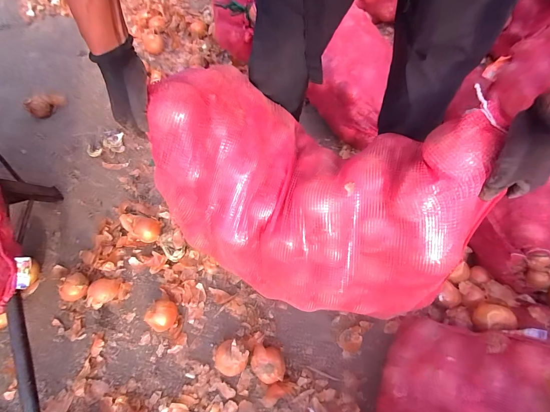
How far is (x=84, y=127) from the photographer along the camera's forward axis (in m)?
1.21

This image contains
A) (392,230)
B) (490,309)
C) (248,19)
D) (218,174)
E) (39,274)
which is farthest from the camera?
(248,19)

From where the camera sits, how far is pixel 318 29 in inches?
19.60

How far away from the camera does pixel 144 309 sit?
866 mm

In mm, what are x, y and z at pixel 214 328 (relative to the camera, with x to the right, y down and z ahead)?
(-174, 353, 824)

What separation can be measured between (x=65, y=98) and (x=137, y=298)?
39.00 inches

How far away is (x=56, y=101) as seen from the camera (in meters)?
1.23

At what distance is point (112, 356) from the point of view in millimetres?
797

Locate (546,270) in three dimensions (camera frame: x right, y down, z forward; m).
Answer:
(0.678, 0.161, 0.716)

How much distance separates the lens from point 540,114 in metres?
0.34

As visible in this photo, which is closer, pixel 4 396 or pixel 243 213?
pixel 243 213

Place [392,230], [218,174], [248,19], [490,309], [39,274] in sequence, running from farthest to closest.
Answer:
[248,19] > [39,274] > [490,309] > [218,174] > [392,230]

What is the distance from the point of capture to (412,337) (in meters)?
0.70

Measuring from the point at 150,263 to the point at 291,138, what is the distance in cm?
62.0

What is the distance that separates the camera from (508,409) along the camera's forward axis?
0.54 meters

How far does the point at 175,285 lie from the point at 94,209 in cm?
44.3

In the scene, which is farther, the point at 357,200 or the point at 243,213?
the point at 243,213

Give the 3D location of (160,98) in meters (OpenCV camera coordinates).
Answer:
(-0.170, -0.160, 0.428)

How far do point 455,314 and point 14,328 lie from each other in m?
1.10

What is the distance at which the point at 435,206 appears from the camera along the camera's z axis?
41.6cm

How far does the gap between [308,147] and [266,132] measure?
0.11 meters

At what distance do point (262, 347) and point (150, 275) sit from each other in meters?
0.42

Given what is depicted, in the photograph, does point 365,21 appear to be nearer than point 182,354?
No
